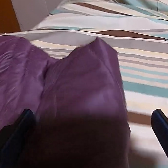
1. 50 millimetres: is point (23, 137) farther than that from the camera? (yes/no)
yes
2. Need the camera-distance difference: point (62, 36) minus point (144, 140). Measure in mm.
Around 160 millimetres, I think.
3. whether point (138, 130) is farther from the viewer than point (24, 23)
(yes/no)
no
4. Need depth of point (160, 26) from the camera. Measure in mm.
It's about 322 millimetres away.
5. How far apart, point to point, are point (23, 137) and point (144, 140), in mm?
Around 125 millimetres.
